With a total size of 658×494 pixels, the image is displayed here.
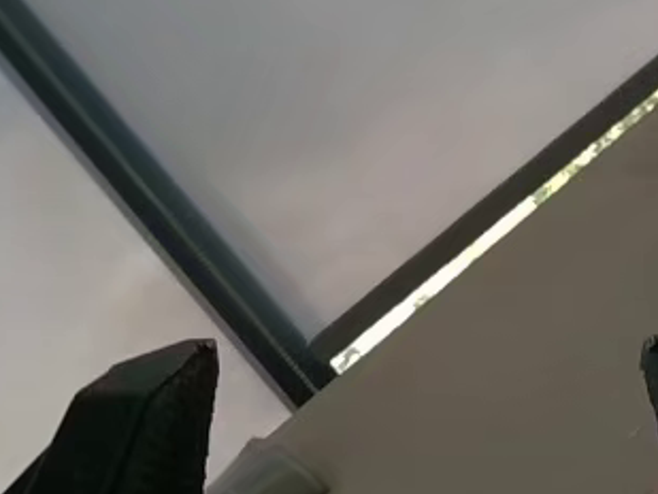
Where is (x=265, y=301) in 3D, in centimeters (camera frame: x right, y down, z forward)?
(-6.4, 5.6, 85.1)

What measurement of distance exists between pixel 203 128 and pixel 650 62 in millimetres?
453

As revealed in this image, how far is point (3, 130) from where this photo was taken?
81.2cm

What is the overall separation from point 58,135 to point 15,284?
0.151 meters

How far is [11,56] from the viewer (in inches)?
31.97

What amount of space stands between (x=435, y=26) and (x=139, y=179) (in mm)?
330

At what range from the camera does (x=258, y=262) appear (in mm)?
845

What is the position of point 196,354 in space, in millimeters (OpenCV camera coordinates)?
(-15, 12, 96)

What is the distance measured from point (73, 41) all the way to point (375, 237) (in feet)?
1.142

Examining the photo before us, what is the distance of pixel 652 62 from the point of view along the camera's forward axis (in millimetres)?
842

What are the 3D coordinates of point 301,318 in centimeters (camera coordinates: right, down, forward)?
(-2.8, 7.3, 85.2)

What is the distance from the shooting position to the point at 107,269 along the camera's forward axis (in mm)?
834

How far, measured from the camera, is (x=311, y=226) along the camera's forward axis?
847 millimetres

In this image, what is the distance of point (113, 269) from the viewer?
0.835 meters

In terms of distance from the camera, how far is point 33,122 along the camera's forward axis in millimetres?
819

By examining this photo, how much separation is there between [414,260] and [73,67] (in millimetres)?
384

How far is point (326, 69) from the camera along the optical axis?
0.837 meters

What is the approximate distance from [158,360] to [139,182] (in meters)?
0.765
